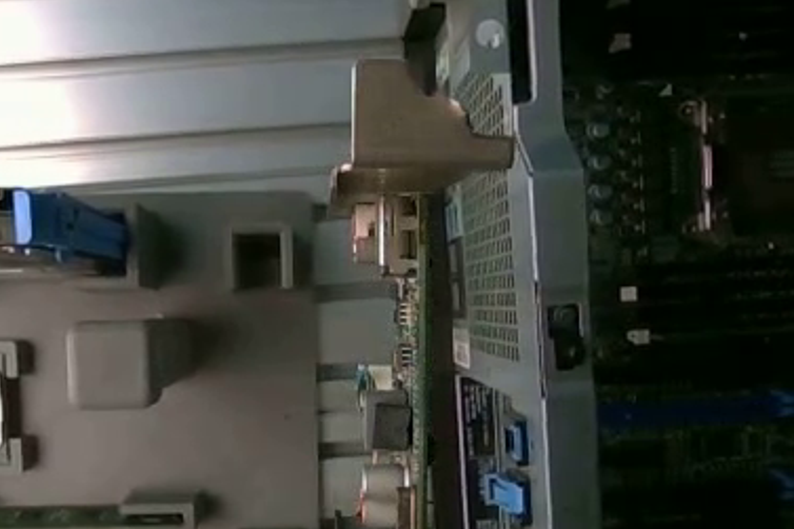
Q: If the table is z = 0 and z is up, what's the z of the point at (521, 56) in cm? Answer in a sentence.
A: It's 14.7 centimetres up.
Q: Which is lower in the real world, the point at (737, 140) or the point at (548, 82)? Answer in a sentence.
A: It's the point at (737, 140).
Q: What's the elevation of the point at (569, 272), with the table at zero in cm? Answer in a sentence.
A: It's 16.5 centimetres up.
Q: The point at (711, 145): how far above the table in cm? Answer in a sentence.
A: It's 1.6 centimetres up.
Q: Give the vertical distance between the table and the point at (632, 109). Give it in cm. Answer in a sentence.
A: It's 1.5 centimetres up.
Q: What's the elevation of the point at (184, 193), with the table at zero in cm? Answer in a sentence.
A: Its height is 0.0 centimetres.
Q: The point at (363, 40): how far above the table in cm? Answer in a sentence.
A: Its height is 0.0 centimetres.
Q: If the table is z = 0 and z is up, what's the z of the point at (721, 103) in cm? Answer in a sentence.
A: It's 1.6 centimetres up.
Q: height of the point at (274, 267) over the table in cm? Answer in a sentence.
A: It's 2.3 centimetres up.
